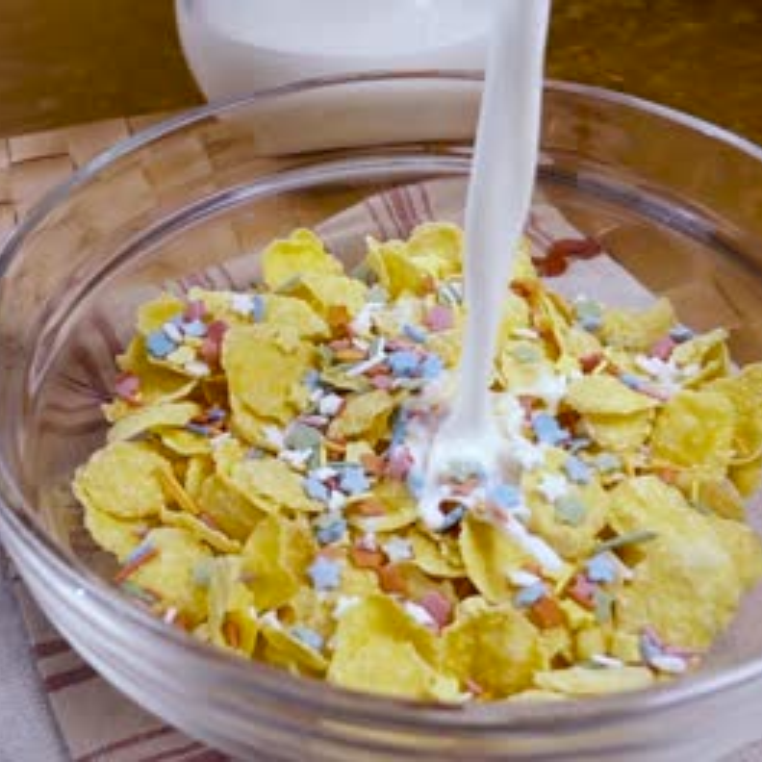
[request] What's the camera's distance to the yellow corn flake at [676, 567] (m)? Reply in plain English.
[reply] The distance between the lens and the yellow corn flake at [676, 567] is 0.401 m.
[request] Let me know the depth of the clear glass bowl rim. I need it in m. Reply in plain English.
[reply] The picture puts the clear glass bowl rim at a depth of 0.338 m.
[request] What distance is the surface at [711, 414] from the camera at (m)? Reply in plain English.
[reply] Seen from the camera, the surface at [711, 414] lies at a depth of 0.441 m.
